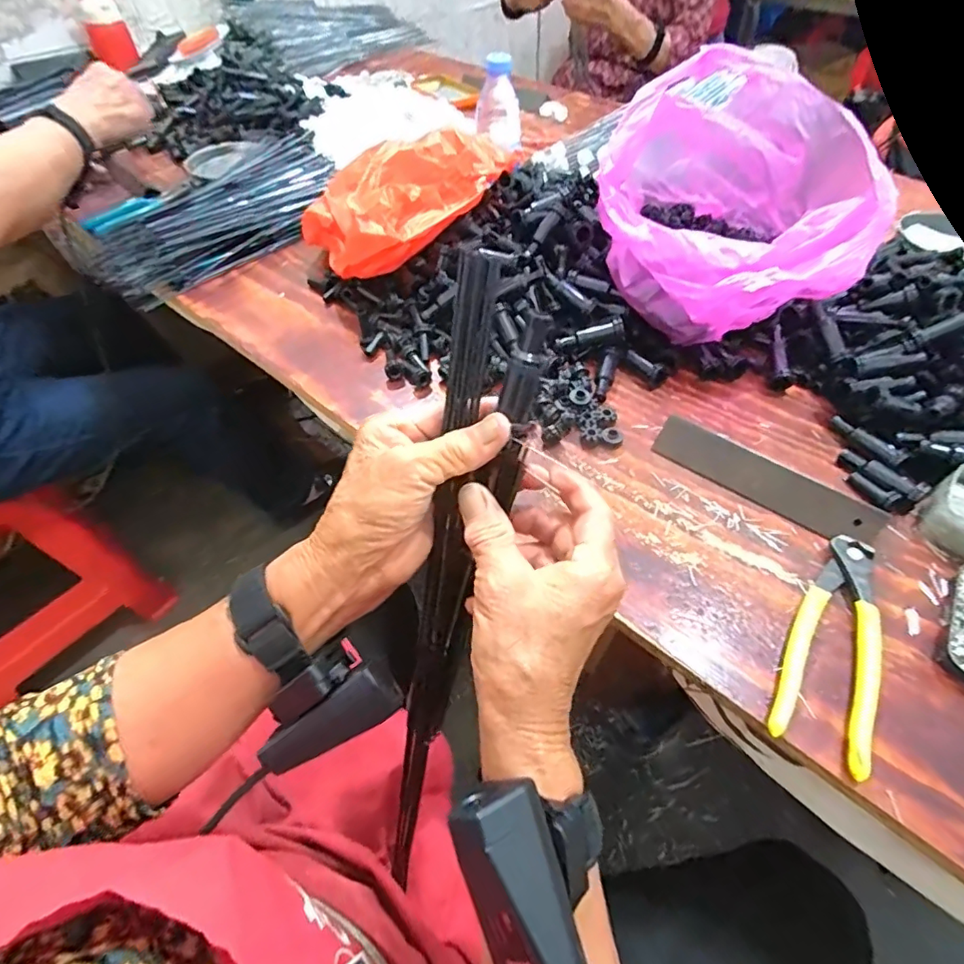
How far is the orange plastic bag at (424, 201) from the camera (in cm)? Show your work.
Edges: (329, 266), (488, 136)
Actual size across the line of sight ≈ 23.4 cm
Apparent size = sqrt((488 - 329)^2 + (266 - 136)^2) = 205 px
Focal length ≈ 530 px
Depth = focal length * actual size / apparent size = 530 * 23.4 / 205 = 60.5 cm
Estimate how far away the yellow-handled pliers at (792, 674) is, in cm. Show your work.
Edges: (870, 547), (846, 769)
Actual size across the line of sight ≈ 15.0 cm
Apparent size = sqrt((870 - 846)^2 + (769 - 547)^2) = 223 px
Depth = focal length * actual size / apparent size = 530 * 15.0 / 223 = 35.7 cm
